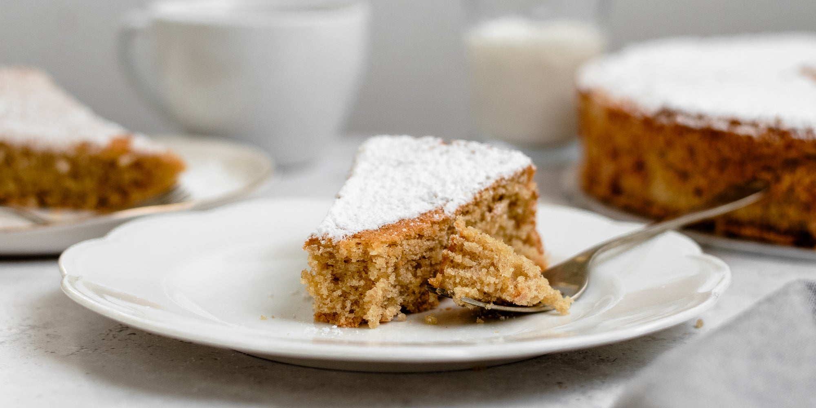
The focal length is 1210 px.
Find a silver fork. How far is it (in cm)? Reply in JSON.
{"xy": [582, 261], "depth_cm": 40.3}
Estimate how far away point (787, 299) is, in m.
0.338
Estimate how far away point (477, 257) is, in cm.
36.8
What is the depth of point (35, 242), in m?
0.437
